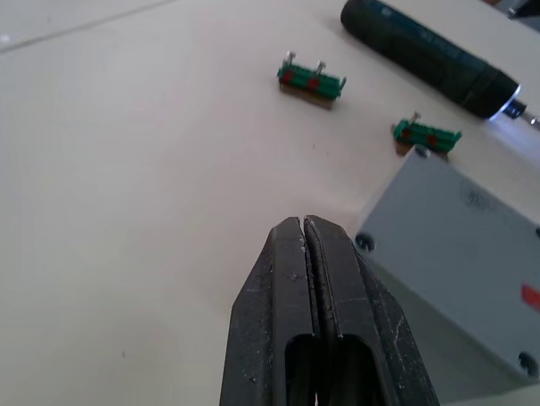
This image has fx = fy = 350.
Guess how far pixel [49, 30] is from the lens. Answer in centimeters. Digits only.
21.8
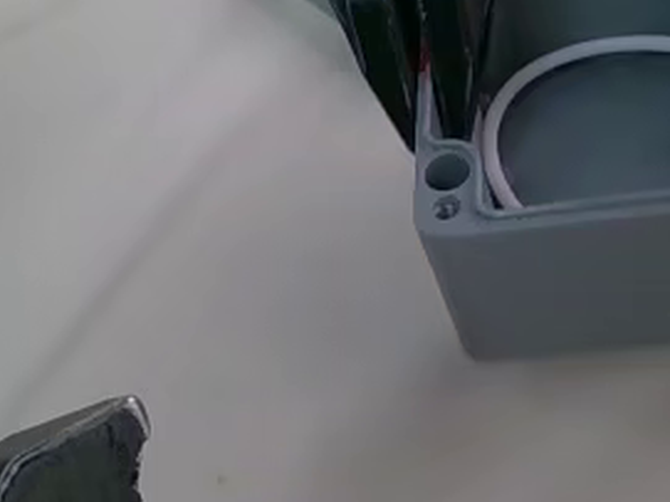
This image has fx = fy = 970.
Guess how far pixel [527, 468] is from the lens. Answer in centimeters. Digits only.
17.2
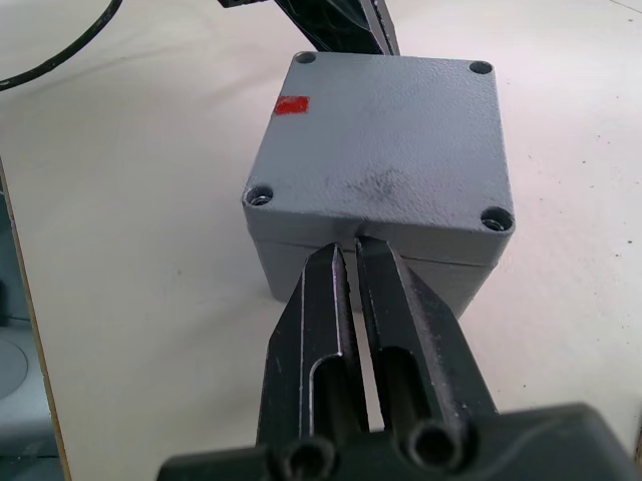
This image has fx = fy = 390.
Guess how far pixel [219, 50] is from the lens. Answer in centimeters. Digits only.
23.1
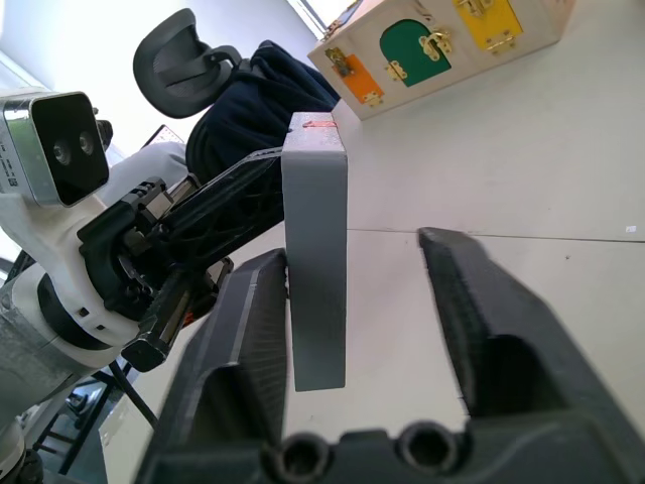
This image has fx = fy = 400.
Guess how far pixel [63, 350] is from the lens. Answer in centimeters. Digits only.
18.0
